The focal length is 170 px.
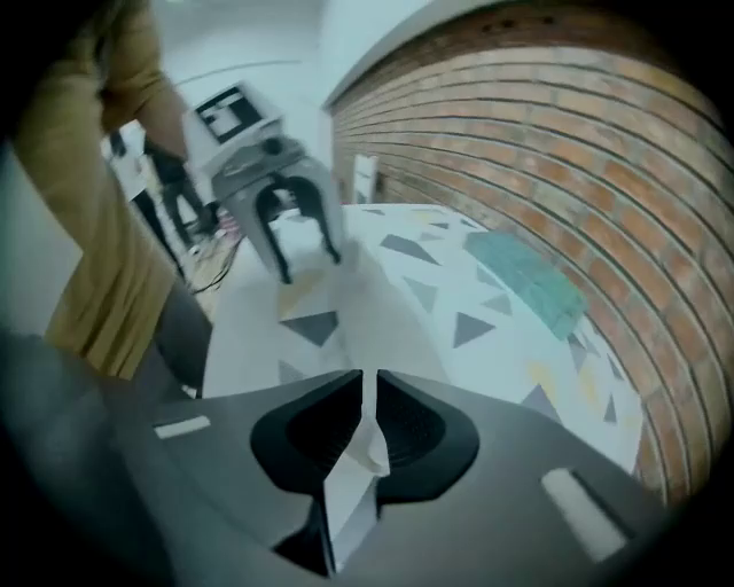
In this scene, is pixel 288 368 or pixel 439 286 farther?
pixel 439 286

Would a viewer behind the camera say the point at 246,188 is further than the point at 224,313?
No

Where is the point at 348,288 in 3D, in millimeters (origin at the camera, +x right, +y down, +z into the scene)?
(-29, 1, 222)

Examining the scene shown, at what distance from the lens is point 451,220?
44.9 centimetres

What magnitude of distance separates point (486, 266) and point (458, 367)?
226 mm

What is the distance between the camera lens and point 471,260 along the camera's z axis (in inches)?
11.88

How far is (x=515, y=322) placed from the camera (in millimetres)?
198

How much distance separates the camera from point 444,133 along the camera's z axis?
44.0 cm

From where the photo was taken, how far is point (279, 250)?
0.139 m

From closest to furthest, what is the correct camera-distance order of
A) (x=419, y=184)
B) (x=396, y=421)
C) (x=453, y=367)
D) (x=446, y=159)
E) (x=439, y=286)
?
1. (x=396, y=421)
2. (x=453, y=367)
3. (x=439, y=286)
4. (x=446, y=159)
5. (x=419, y=184)

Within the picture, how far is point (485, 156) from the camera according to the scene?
0.350 meters

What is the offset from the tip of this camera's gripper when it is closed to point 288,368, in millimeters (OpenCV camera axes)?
(-67, 21, 33)

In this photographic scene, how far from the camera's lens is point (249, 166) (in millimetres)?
115

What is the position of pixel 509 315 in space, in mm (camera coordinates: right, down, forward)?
(201, 41, 207)

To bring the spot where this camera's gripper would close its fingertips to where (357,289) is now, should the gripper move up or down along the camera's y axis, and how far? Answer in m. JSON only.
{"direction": "up", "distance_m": 0.051}

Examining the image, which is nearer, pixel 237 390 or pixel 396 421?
pixel 396 421

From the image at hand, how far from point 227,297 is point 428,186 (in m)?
0.711

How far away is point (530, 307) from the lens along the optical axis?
0.720 ft

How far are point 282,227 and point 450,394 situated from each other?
39.1 centimetres

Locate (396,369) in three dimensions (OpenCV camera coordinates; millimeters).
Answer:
(24, 76, 149)

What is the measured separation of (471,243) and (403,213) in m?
0.207

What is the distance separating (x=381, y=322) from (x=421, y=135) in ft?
2.471

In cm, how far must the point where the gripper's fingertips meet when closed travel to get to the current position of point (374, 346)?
6.0

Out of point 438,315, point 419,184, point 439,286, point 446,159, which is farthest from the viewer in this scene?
point 419,184

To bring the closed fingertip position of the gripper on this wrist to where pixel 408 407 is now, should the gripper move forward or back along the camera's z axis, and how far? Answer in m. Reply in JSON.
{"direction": "back", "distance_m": 0.033}

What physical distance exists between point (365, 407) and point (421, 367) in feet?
0.209

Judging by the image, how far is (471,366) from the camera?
6.05 inches
